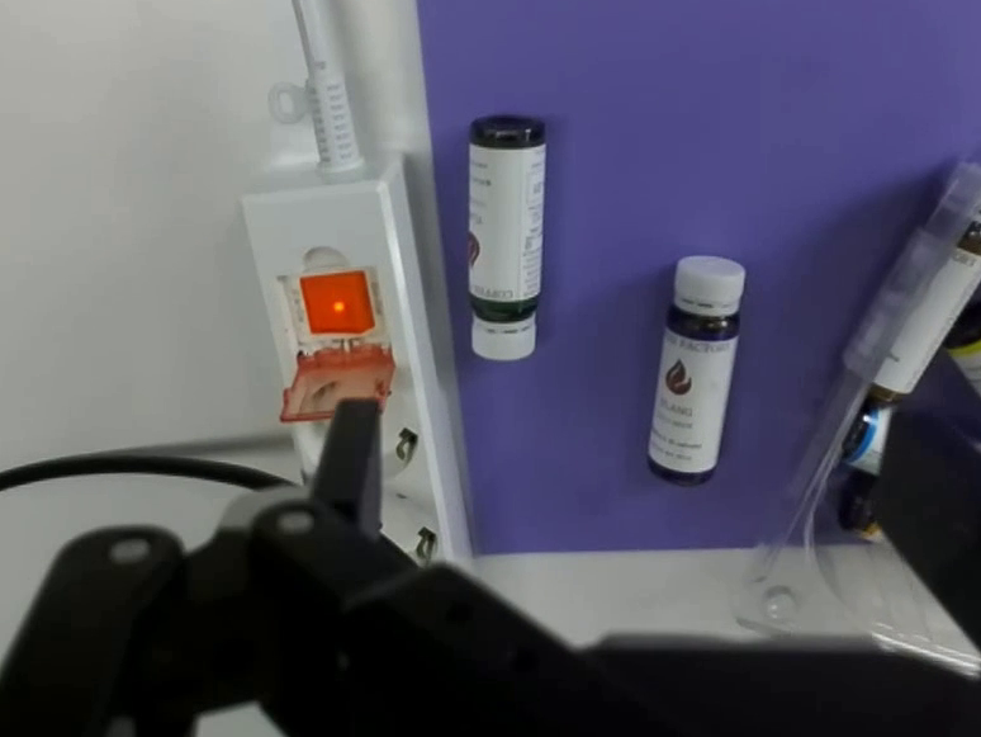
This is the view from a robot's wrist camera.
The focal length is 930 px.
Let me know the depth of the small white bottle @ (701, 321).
About 30.3 cm.
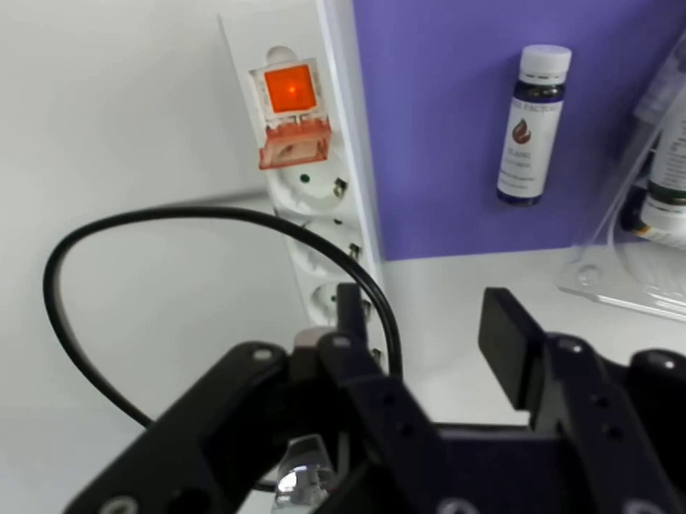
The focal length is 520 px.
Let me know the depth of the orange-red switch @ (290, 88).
About 24.8 cm.
